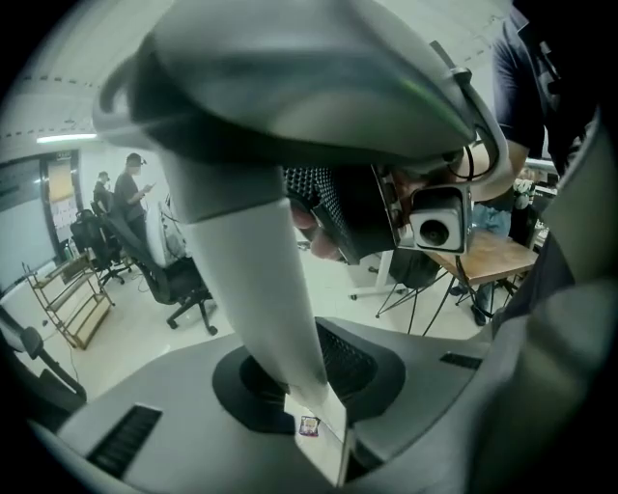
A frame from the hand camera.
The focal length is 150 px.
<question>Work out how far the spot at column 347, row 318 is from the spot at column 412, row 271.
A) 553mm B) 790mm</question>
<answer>B) 790mm</answer>
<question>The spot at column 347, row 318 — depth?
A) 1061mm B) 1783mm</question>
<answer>A) 1061mm</answer>
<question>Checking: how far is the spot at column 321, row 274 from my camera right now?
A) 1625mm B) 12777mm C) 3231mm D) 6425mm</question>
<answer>A) 1625mm</answer>
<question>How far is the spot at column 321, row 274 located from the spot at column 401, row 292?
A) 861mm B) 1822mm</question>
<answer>A) 861mm</answer>
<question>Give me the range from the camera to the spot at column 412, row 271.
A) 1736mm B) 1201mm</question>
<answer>B) 1201mm</answer>
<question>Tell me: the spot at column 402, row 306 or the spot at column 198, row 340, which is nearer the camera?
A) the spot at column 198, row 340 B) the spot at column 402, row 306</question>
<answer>A) the spot at column 198, row 340</answer>
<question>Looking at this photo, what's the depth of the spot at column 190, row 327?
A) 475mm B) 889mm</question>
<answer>B) 889mm</answer>
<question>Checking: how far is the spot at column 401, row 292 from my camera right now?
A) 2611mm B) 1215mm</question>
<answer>B) 1215mm</answer>
